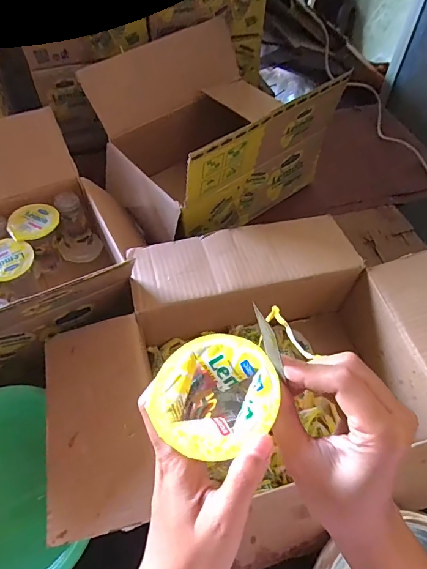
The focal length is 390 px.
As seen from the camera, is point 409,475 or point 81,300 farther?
point 81,300

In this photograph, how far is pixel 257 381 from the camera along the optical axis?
230mm

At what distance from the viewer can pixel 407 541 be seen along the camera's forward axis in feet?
0.77

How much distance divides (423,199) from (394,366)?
43.3 centimetres

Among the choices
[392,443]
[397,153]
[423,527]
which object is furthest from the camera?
[397,153]

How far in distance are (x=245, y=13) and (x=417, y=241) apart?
56.9 centimetres

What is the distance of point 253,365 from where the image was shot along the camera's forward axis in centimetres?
23.5

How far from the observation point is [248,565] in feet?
1.40

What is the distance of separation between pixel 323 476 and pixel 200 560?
0.08 metres

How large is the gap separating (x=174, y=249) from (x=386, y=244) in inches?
16.75

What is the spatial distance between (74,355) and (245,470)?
0.34 m

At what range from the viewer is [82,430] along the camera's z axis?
0.44 metres

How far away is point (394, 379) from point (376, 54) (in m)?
1.62

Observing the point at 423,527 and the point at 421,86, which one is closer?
the point at 423,527

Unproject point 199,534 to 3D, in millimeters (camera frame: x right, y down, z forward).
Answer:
(-7, 129, 203)

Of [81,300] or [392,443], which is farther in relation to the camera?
[81,300]

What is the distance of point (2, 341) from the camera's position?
0.51 m

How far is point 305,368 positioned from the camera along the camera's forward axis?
21.3cm

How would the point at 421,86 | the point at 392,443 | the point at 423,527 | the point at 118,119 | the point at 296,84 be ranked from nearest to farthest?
the point at 392,443 < the point at 423,527 < the point at 118,119 < the point at 421,86 < the point at 296,84

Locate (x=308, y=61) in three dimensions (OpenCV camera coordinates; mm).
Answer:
(285, -673, 1184)

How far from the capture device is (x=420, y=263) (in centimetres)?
54.5

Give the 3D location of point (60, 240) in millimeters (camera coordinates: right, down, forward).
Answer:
(-268, -78, 689)

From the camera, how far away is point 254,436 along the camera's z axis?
0.21m
